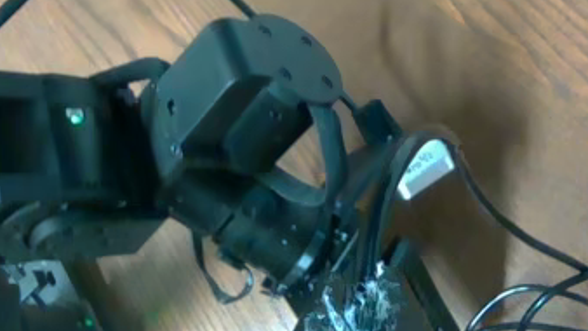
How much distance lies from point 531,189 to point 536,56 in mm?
105

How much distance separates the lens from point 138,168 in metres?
0.278

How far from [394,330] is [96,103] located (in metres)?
0.225

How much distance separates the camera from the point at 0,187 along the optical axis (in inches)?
8.84

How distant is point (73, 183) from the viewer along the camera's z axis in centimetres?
24.3

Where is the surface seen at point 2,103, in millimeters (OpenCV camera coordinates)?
(-119, -26, 243)

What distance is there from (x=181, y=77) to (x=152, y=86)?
2.8cm

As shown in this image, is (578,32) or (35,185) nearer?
(35,185)

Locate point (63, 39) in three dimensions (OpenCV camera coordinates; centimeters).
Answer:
(-25.4, -14.1, 64.3)

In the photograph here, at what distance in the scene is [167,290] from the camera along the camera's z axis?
0.489 m

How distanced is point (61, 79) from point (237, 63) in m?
0.087

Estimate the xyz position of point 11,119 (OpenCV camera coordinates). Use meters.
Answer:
(-0.115, -0.019, 0.241)

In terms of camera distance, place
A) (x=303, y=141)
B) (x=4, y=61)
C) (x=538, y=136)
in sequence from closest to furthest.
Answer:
(x=538, y=136)
(x=303, y=141)
(x=4, y=61)

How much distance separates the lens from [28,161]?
23.7cm

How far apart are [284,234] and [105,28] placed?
1.362 feet

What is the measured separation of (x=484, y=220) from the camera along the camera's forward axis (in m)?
0.396

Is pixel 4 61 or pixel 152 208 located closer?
pixel 152 208

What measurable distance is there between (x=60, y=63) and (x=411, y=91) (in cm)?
39.7

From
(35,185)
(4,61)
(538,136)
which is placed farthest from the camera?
(4,61)

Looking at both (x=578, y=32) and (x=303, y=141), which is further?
(x=303, y=141)

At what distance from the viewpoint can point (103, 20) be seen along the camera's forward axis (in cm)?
62.7

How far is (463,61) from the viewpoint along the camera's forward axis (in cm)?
43.8

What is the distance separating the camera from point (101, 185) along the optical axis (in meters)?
0.251
